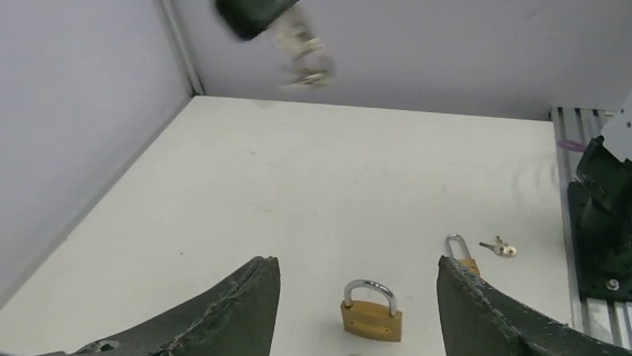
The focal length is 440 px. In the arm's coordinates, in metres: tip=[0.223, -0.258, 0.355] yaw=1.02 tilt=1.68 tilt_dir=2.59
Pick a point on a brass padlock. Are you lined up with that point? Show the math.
Brass padlock: at (369, 320)
Going straight down, the gripper lands: below the image
Offset right in the image ≈ -0.015 m
Offset up in the image ≈ 0.162 m
Image right, in the arm's axes = (cos(yaw), sin(yaw)) = (cos(1.02), sin(1.02)) = (0.523, 0.852)
Image up, in the arm's axes = (-sin(yaw), cos(yaw)) = (-0.852, 0.523)
Move = offset right · image right + offset up · image up = -0.015 · (0.523, 0.852) + 0.162 · (-0.852, 0.523) = (-0.146, 0.072) m
New position = tip + move = (0.223, -0.258) + (-0.146, 0.072) = (0.077, -0.186) m
Distance to move = √((-0.146)² + 0.072²) = 0.163 m
Lined up (within 0.02 m)? 0.163 ≥ 0.02, so no
